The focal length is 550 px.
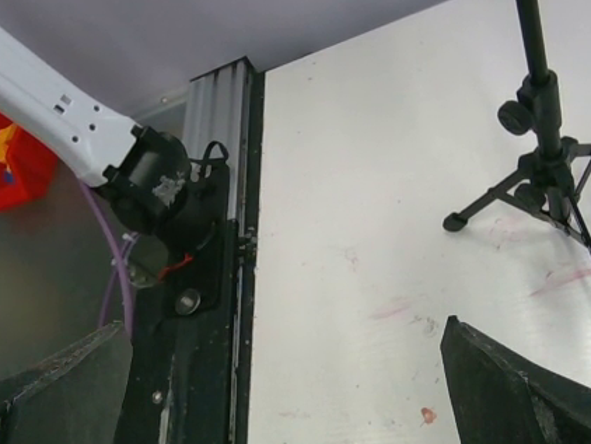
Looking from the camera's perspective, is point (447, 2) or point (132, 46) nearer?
point (447, 2)

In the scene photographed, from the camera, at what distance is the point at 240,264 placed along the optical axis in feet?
1.92

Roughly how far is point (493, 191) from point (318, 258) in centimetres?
18.4

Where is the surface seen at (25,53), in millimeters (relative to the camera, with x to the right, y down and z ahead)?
(-221, -137, 464)

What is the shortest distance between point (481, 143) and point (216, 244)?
0.954 feet

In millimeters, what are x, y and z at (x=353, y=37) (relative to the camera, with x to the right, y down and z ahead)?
(79, -250, 764)

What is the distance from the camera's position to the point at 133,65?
0.81m

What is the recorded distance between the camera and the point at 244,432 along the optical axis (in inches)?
18.53

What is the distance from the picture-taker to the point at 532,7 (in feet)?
0.93

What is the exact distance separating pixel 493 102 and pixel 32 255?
61.9cm

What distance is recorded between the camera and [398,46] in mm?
662

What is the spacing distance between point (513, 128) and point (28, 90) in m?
0.38

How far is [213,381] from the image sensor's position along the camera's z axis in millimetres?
512

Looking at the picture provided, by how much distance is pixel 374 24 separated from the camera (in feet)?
2.46

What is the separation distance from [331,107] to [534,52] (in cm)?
36.3

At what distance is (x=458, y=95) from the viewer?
1.885 feet

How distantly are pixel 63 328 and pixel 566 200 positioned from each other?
0.56 metres

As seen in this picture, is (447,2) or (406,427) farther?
(447,2)

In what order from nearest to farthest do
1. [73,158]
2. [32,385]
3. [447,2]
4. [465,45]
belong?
[32,385] → [73,158] → [465,45] → [447,2]

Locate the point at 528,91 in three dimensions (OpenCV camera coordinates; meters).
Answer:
(0.136, -0.076, 0.323)

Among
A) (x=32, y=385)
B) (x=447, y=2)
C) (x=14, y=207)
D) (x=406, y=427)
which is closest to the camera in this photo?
(x=32, y=385)

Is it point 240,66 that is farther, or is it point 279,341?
point 240,66

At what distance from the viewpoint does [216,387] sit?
1.663ft
